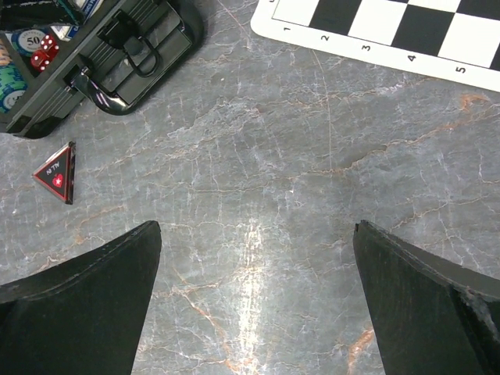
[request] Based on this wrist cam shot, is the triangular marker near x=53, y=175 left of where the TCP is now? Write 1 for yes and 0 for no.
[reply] 1
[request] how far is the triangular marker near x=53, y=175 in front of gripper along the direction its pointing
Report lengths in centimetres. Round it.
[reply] 16cm in the pointing direction.
